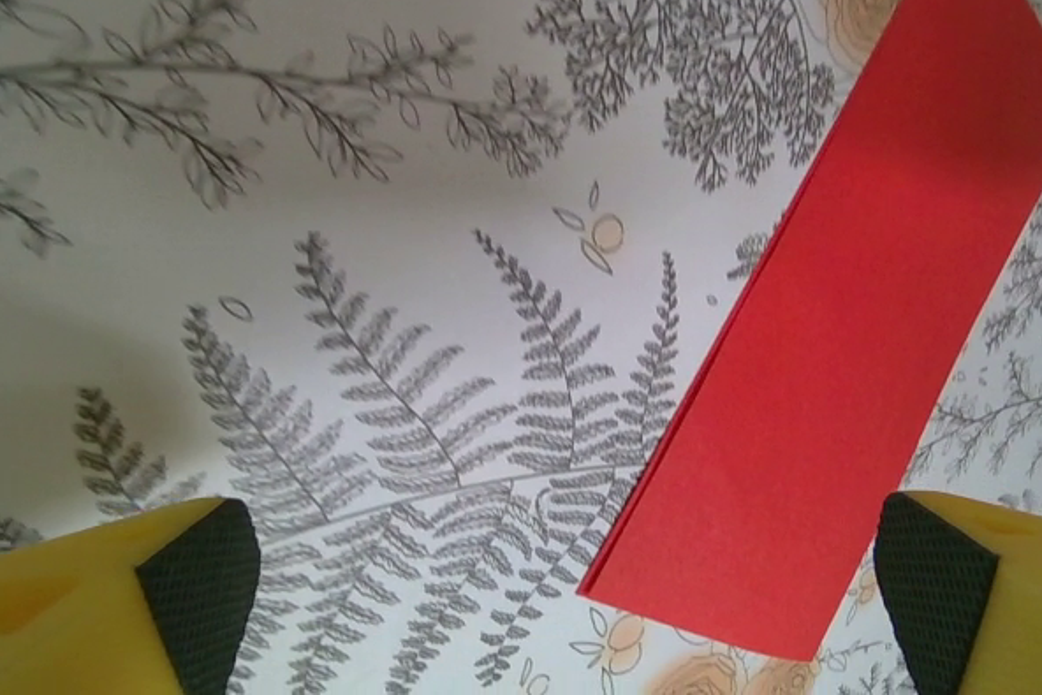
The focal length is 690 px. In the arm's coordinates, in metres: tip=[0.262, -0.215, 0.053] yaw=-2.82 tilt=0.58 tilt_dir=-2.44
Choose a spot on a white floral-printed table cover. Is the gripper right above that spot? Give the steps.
White floral-printed table cover: at (395, 159)
Where the gripper would land: (450, 414)
Error right in the image ≈ -0.007 m
Error up in the image ≈ 0.048 m
Image right, in the arm's axes = (cos(yaw), sin(yaw)) = (cos(-2.82), sin(-2.82)) = (-0.949, -0.316)
Image up, in the arm's axes = (-sin(yaw), cos(yaw)) = (0.316, -0.949)
Move = error right × image right + error up × image up = -0.007 × (-0.949, -0.316) + 0.048 × (0.316, -0.949) = (0.022, -0.043) m
Target = tip + move = (0.262, -0.215) + (0.022, -0.043) = (0.284, -0.258) m
Distance to move = √(0.022² + (-0.043)²) = 0.048 m
Lined up (within 0.02 m)? 0.048 ≥ 0.02, so no
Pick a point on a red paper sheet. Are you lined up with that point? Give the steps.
Red paper sheet: at (740, 537)
Where the gripper would land: (450, 414)
Error right in the image ≈ 0.077 m
Error up in the image ≈ -0.054 m
Image right, in the arm's axes = (cos(yaw), sin(yaw)) = (cos(-2.82), sin(-2.82)) = (-0.949, -0.316)
Image up, in the arm's axes = (-sin(yaw), cos(yaw)) = (0.316, -0.949)
Move = error right × image right + error up × image up = 0.077 × (-0.949, -0.316) + (-0.054) × (0.316, -0.949) = (-0.090, 0.027) m
Target = tip + move = (0.262, -0.215) + (-0.090, 0.027) = (0.172, -0.188) m
Distance to move = √((-0.090)² + 0.027²) = 0.094 m
Lined up (within 0.02 m)? 0.094 ≥ 0.02, so no
